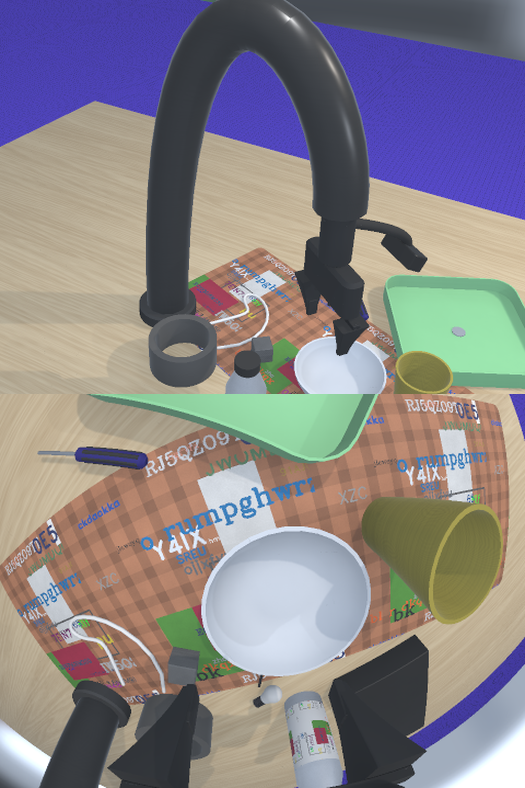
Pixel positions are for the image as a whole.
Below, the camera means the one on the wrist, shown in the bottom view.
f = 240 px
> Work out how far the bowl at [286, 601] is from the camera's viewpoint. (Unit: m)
0.203 m from the camera.
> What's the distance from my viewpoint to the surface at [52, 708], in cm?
It's 27.8 cm away.
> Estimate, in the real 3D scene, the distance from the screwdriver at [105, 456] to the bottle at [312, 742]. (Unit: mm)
I get 311 mm.
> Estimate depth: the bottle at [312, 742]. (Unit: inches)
8.1 in from the camera.
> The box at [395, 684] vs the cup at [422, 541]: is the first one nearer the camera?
Nope.
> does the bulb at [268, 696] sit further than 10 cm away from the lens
Yep.
